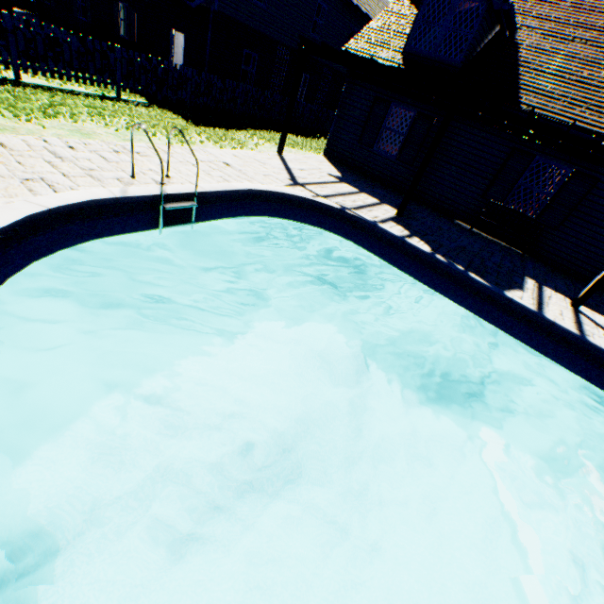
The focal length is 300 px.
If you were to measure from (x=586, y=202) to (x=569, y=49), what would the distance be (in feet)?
16.3

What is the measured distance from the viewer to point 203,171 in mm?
6805

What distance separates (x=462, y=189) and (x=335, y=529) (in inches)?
419

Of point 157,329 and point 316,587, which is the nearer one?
point 316,587

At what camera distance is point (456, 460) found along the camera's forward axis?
229 inches

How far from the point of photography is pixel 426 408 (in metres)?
6.66

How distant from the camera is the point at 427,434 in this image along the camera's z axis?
6098 millimetres

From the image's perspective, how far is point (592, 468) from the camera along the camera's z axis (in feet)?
18.8

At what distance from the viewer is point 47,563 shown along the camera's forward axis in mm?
3219

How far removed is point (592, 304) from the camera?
308 inches

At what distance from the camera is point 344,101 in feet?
38.5

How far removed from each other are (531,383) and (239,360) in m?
6.29

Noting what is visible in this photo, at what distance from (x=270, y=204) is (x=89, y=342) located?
4.76 metres

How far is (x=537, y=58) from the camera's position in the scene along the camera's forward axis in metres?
9.38

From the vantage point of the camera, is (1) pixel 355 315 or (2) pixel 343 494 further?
(1) pixel 355 315

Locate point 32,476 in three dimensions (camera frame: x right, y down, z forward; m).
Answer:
(-3.34, 2.16, 3.74)

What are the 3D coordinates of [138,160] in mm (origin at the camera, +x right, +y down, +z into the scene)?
(-3317, -2858, 6117)

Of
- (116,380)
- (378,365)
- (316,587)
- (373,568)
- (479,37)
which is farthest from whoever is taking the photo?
(479,37)

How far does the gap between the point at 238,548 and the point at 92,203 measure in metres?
5.10

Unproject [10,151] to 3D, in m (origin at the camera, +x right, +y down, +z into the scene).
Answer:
(-4.64, -2.40, 4.81)

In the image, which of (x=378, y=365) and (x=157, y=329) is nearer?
(x=157, y=329)

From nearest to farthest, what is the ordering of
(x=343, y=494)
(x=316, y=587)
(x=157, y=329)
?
1. (x=316, y=587)
2. (x=343, y=494)
3. (x=157, y=329)

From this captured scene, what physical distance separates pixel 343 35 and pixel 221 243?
22.1 metres
